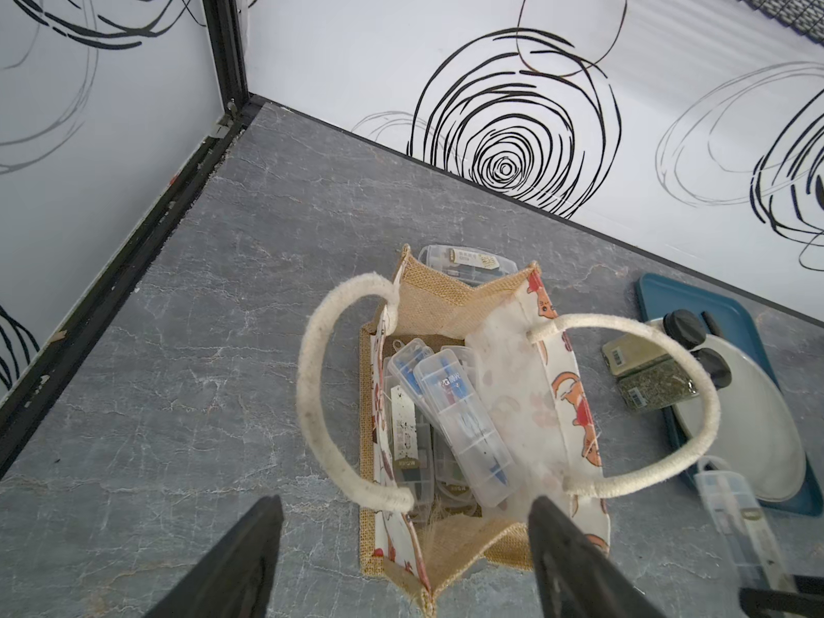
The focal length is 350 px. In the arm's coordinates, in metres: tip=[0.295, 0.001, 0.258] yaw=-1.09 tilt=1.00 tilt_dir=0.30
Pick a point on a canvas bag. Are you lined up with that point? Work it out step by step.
Canvas bag: at (503, 318)
Spot straight below the gripper: (330, 513)
Offset right in the image: about 0.138 m
Offset up in the image: about 0.152 m
Image right, in the arm's axes = (cos(yaw), sin(yaw)) = (cos(-1.09), sin(-1.09)) = (0.462, -0.887)
Image up, in the arm's axes = (-sin(yaw), cos(yaw)) = (0.887, 0.462)
Move = offset right * image right + offset up * image up = 0.138 * (0.462, -0.887) + 0.152 * (0.887, 0.462) = (0.199, -0.052) m
New position = tip + move = (0.295, 0.001) + (0.199, -0.052) = (0.494, -0.051) m
Distance to move = sqrt(0.199^2 + (-0.052)^2) = 0.206 m
Lined up (within 0.02 m)? 0.206 >= 0.02, so no
